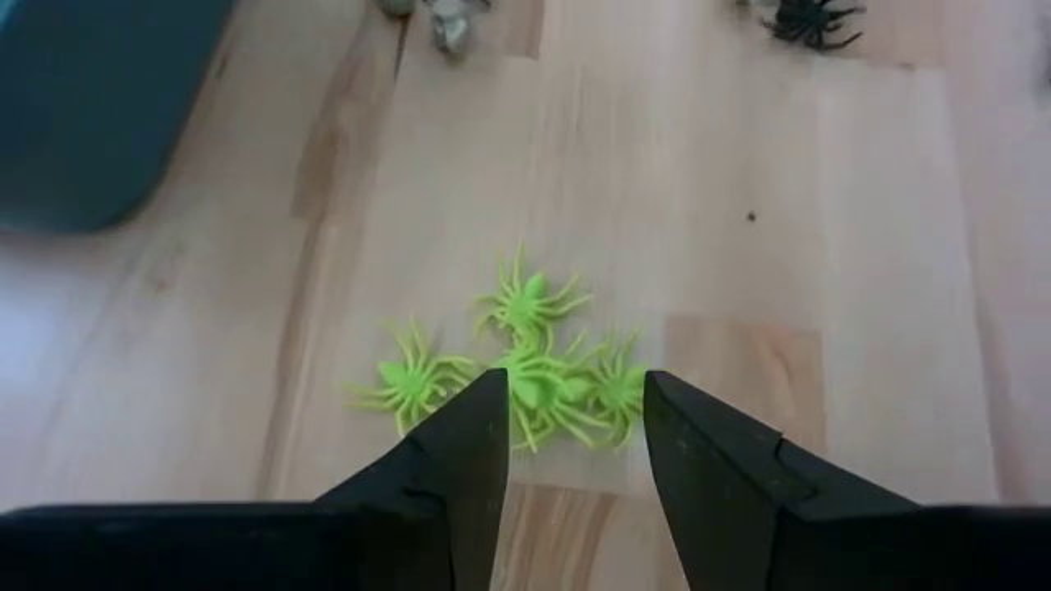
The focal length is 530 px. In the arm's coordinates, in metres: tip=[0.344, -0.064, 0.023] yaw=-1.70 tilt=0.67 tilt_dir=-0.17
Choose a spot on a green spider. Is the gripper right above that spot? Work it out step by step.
Green spider: pixel (424, 378)
Spot straight below the gripper: (567, 410)
Error right in the image ≈ -0.037 m
Error up in the image ≈ 0.008 m
Image right, in the arm's axes = (cos(yaw), sin(yaw)) = (cos(-1.70), sin(-1.70)) = (-0.129, -0.992)
Image up, in the arm's axes = (-sin(yaw), cos(yaw)) = (0.992, -0.129)
Move = error right * image right + error up * image up = -0.037 * (-0.129, -0.992) + 0.008 * (0.992, -0.129) = (0.013, 0.036) m
Goal = tip + move = (0.344, -0.064) + (0.013, 0.036) = (0.357, -0.028) m
Distance to move = sqrt(0.013^2 + 0.036^2) = 0.038 m
Lined up (within 0.02 m)? 0.038 >= 0.02, so no
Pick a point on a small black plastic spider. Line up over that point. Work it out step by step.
Small black plastic spider: pixel (797, 25)
Spot straight below the gripper: (567, 410)
Error right in the image ≈ 0.077 m
Error up in the image ≈ 0.121 m
Image right, in the arm's axes = (cos(yaw), sin(yaw)) = (cos(-1.70), sin(-1.70)) = (-0.129, -0.992)
Image up, in the arm's axes = (-sin(yaw), cos(yaw)) = (0.992, -0.129)
Move = error right * image right + error up * image up = 0.077 * (-0.129, -0.992) + 0.121 * (0.992, -0.129) = (0.110, -0.092) m
Goal = tip + move = (0.344, -0.064) + (0.110, -0.092) = (0.454, -0.156) m
Distance to move = sqrt(0.110^2 + (-0.092)^2) = 0.143 m
Lined up before the move (within 0.02 m)? 0.143 >= 0.02, so no
